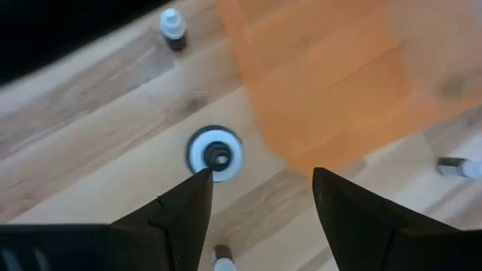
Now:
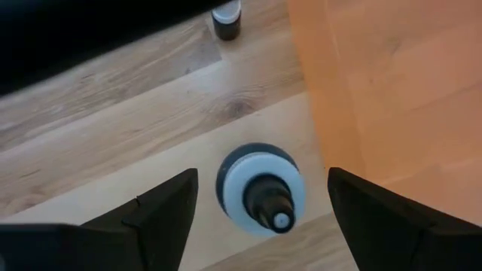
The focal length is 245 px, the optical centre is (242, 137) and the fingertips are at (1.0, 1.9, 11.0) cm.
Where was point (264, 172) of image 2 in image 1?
[213, 142]
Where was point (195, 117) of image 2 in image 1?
[160, 116]
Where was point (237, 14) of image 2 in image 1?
[183, 31]
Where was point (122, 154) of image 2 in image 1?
[102, 154]
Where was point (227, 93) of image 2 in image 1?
[183, 94]
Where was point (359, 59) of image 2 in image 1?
[281, 55]
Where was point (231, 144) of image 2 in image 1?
[191, 132]
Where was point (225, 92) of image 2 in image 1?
[181, 93]
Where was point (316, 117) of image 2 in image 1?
[254, 104]
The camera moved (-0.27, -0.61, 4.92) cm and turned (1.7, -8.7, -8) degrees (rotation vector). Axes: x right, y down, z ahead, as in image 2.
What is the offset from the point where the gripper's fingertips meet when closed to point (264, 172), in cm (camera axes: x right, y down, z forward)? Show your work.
Match in image 1: (213, 142)
Lens distortion: small
Corrected for the turn = (213, 142) rotated by (-1.7, 8.7, 8) degrees = (249, 148)
Shift in y = 148 - 172 = -24 px
Pixels from centre = 148 - 137 = 11 px
Depth = (focal length × move down - pixels from centre × move ahead) / shift = (245 × (-0.61) - 11 × 4.92) / (-24) = (-149.45 - 54.12) / (-24) = -203.57 / (-24) = 8.5 cm
Right of the camera = (x - centre x) × depth / focal length = (264 - 242) × 8.5 / 245 = 0.8 cm
Down from the camera = (y - centre y) × depth / focal length = (172 - 137) × 8.5 / 245 = 1.2 cm
From the fingertips = (right, down, depth) - fingertips = (0.8, 1.2, 8.5) - (1.0, 1.9, 11.0) = (-0.2, -0.7, -2.5) cm
Between the fingers? maybe
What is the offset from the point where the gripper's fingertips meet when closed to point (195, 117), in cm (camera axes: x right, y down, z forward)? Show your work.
Match in image 1: (160, 116)
Lens distortion: small
Corrected for the turn = (160, 116) rotated by (-1.7, 8.7, 8) degrees = (203, 116)
Shift in x = 203 - 195 = 8 px, too small to triangulate
Estimated depth ≈ 17.4 cm
Right of the camera = (x - centre x) × depth / focal length = (195 - 242) × 17.4 / 245 = -3.3 cm
Down from the camera = (y - centre y) × depth / focal length = (117 - 137) × 17.4 / 245 = -1.4 cm
From the fingertips = (right, down, depth) - fingertips = (-3.3, -1.4, 17.4) - (1.0, 1.9, 11.0) = (-4.3, -3.3, 6.4) cm
Between the fingers? no
